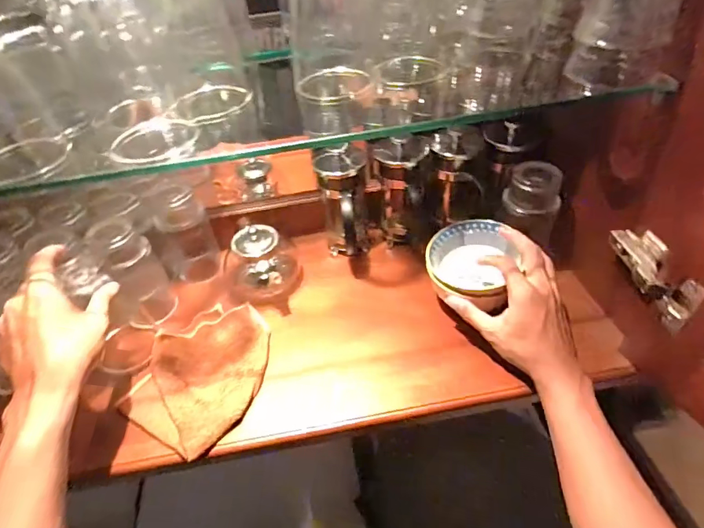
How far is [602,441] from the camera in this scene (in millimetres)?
388

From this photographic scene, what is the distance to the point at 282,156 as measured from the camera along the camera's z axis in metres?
0.822

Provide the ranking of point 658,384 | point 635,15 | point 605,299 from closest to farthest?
1. point 635,15
2. point 658,384
3. point 605,299

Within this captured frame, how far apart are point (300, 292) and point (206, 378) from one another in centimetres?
17.0

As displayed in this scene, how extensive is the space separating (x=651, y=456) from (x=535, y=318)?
895 mm

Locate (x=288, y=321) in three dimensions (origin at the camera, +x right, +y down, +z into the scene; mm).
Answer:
(-83, 75, 554)

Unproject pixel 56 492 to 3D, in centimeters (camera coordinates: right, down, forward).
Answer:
(-22.8, 17.7, 32.5)

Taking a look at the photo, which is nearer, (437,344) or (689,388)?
(689,388)

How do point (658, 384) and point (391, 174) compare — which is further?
point (391, 174)

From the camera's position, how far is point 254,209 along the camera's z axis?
24.62 inches

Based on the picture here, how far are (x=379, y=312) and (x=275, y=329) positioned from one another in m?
0.136

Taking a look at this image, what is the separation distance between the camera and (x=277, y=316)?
56.0cm

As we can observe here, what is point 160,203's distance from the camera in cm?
57.4

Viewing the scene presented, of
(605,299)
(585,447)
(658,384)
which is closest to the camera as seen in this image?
(585,447)

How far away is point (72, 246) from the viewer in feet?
1.612

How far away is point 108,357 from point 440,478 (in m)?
0.709

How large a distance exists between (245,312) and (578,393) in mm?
392

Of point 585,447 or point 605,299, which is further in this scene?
point 605,299

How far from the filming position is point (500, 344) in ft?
1.511

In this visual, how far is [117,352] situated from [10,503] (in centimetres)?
24.3

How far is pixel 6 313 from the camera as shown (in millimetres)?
364

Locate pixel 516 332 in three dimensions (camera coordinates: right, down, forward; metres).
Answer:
(0.169, 0.071, 0.451)

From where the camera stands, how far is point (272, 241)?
0.579 m
